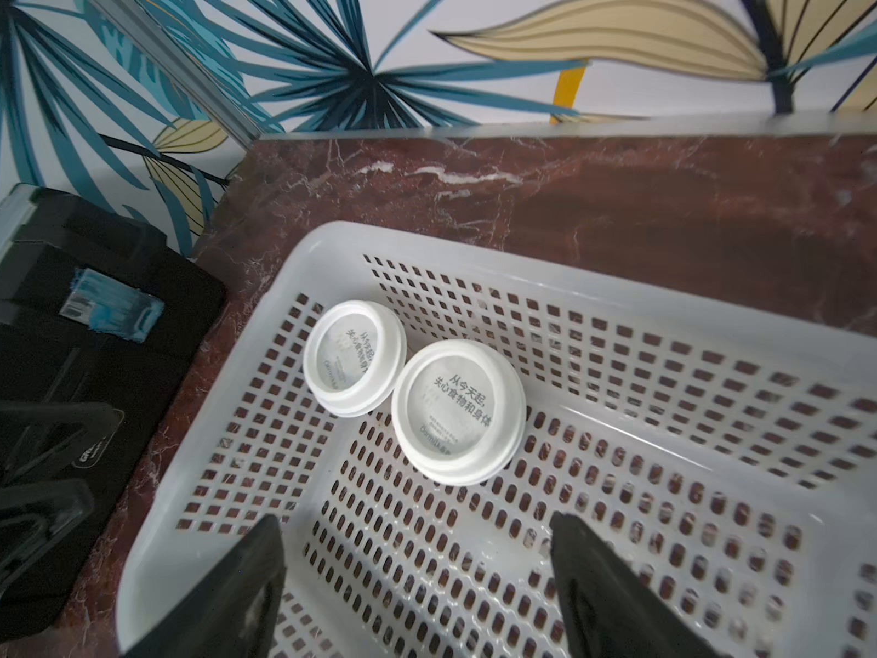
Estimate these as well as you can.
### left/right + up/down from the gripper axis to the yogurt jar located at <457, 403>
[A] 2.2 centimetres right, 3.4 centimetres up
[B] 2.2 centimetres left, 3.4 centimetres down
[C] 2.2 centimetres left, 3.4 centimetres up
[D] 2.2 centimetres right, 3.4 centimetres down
[D] 2.2 centimetres right, 3.4 centimetres down

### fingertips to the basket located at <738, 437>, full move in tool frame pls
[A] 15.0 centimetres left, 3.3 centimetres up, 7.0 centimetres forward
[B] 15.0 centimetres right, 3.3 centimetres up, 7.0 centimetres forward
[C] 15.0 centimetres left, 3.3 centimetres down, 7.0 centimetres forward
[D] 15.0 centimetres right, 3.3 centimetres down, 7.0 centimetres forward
[D] 15.0 centimetres right, 3.3 centimetres down, 7.0 centimetres forward

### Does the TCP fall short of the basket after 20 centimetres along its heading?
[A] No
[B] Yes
[A] No

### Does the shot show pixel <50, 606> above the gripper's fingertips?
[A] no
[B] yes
[A] no

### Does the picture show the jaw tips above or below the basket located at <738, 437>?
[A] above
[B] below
[B] below

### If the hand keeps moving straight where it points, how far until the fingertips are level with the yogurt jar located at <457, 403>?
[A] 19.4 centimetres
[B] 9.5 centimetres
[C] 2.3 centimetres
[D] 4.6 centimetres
[B] 9.5 centimetres

